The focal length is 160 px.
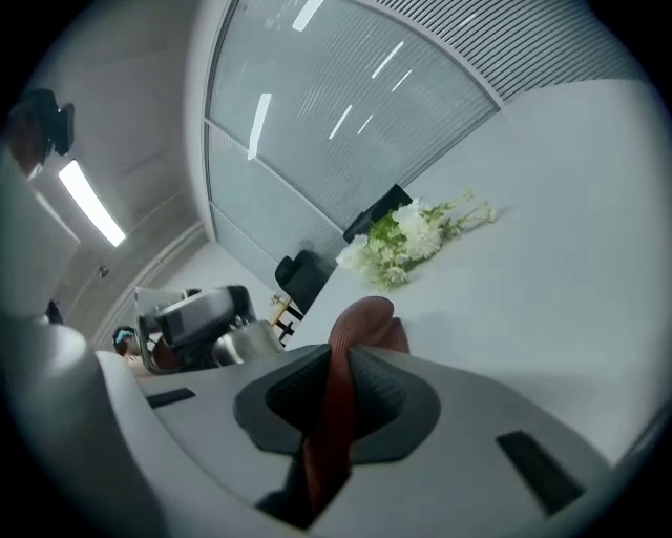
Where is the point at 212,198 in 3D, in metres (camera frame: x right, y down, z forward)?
(-1.649, -0.917, 1.646)

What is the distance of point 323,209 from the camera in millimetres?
1062

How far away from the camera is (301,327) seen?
19.70 inches

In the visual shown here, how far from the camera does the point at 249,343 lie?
0.307 feet

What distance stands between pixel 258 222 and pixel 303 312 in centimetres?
105.1

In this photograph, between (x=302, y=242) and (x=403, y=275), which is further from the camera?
(x=302, y=242)

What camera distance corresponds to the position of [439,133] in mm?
487

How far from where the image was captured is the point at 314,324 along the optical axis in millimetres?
425

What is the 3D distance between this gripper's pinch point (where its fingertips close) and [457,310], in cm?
11.7

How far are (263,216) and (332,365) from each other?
1629mm

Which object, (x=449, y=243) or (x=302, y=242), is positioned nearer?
(x=449, y=243)

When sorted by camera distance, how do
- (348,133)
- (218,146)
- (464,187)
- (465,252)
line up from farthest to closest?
1. (218,146)
2. (348,133)
3. (464,187)
4. (465,252)

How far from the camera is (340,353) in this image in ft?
0.33

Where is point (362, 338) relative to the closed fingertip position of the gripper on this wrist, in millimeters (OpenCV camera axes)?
(24, -2, 3)

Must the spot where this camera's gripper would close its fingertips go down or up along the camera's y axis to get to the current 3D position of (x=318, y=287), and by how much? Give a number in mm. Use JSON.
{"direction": "down", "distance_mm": 118}

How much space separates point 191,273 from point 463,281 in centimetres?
358.5

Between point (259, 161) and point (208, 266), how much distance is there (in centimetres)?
252.9

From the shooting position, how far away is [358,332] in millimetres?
109

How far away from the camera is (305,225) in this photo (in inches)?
49.56

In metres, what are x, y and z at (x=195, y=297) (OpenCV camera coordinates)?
(-0.108, 0.022, 0.095)

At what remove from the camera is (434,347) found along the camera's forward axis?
0.12 metres

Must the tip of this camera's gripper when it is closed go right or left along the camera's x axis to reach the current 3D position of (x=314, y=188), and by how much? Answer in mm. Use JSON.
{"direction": "left", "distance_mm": 158}

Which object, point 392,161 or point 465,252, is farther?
point 392,161

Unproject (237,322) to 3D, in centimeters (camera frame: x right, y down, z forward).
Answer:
(-7.6, 4.0, 10.4)

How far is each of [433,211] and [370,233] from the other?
95 mm

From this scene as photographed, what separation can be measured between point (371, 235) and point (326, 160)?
2.671 ft

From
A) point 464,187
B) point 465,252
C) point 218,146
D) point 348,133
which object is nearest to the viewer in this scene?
point 465,252
